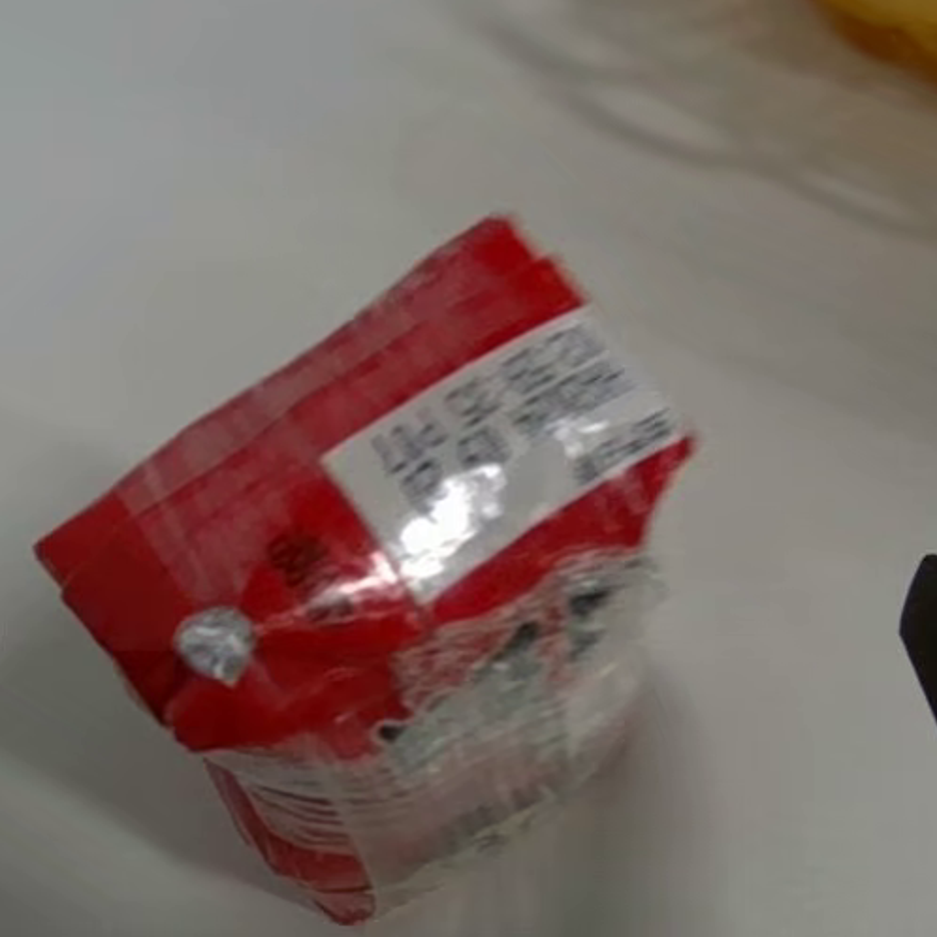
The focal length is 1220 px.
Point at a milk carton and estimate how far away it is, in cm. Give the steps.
Pixel: (382, 580)
Edges: (189, 752), (657, 394)
Apparent size = √((657 − 189)² + (752 − 394)²) = 589 px
Actual size ≈ 4.6 cm
Depth = focal length × actual size / apparent size = 1220 × 4.6 / 589 = 9.5 cm
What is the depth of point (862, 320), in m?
0.187
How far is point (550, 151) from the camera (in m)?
0.204
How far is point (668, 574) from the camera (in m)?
0.177
